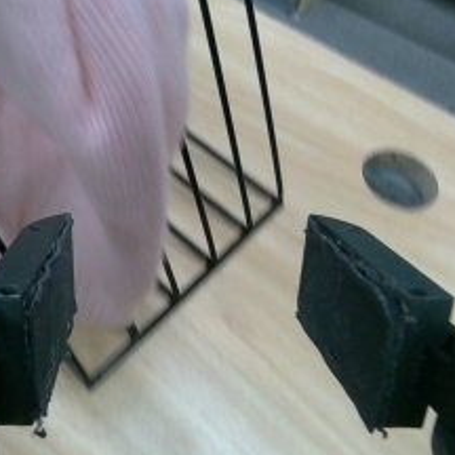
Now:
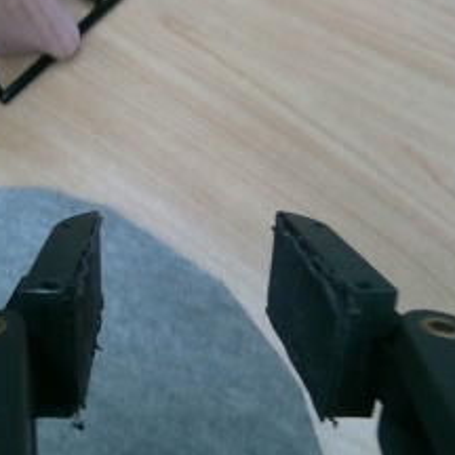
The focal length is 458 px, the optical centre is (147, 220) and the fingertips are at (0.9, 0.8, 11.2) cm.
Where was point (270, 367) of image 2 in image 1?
out of view
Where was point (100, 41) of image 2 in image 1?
[171, 332]
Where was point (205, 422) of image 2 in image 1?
out of view
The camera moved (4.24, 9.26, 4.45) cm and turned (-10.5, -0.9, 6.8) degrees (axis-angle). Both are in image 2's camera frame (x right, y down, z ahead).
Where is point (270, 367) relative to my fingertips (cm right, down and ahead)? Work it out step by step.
Same point in image 1: out of view, so can't triangulate
Estimated depth: about 14.9 cm
Right of the camera = (x - centre x) * depth / focal length = (270 - 147) * 14.9 / 458 = 4.0 cm
Down from the camera = (y - centre y) * depth / focal length = (367 - 220) * 14.9 / 458 = 4.8 cm
From the fingertips = (right, down, depth) - fingertips = (4.0, 4.8, 14.9) - (0.9, 0.8, 11.2) = (3.1, 4.0, 3.7) cm
Would the fingertips close on that exact spot? no
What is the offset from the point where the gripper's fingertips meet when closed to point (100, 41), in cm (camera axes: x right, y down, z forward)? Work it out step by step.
Same point in image 1: (171, 332)
Lens distortion: small
Without the rotation = (171, 332) rotated by (10.5, 0.9, -6.8) degrees = (185, 242)
Shift in y = 242 - 41 = 201 px
Pixels from centre = 242 - 220 = 22 px
Depth = (focal length * move down - pixels from centre * move ahead) / shift = (458 * 9.26 - 22 * 4.45) / 201 = (4241.08 - 97.9) / 201 = 4143.18 / 201 = 20.6 cm
Right of the camera = (x - centre x) * depth / focal length = (100 - 147) * 20.6 / 458 = -2.1 cm
Down from the camera = (y - centre y) * depth / focal length = (41 - 220) * 20.6 / 458 = -8.1 cm
From the fingertips = (right, down, depth) - fingertips = (-2.1, -8.1, 20.6) - (0.9, 0.8, 11.2) = (-3.0, -8.9, 9.4) cm
Would the fingertips close on that exact spot? no
